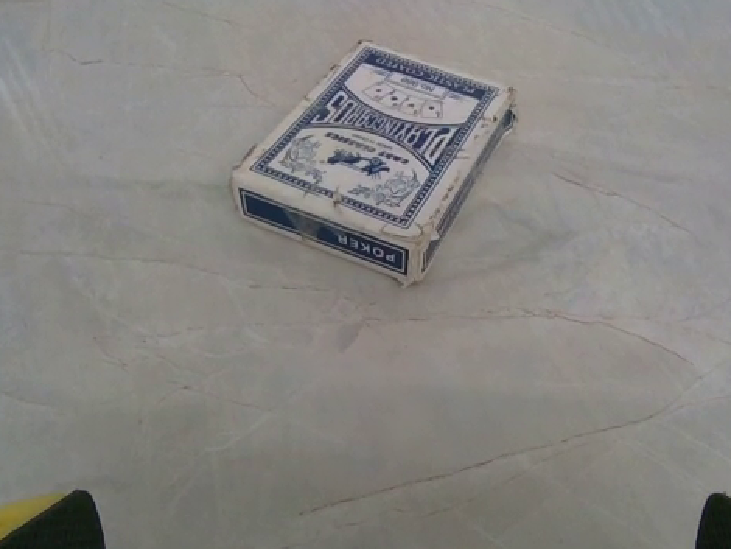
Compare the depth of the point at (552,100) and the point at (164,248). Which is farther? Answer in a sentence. The point at (552,100) lies farther out.
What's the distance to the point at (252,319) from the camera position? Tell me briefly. 18 centimetres from the camera.
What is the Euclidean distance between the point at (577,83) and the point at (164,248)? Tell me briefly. Somewhere around 18 centimetres.
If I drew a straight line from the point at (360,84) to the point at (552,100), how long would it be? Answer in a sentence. My estimate is 8 centimetres.
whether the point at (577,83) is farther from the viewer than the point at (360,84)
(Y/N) Y
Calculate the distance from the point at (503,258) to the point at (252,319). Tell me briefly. Best guess: 8 centimetres.
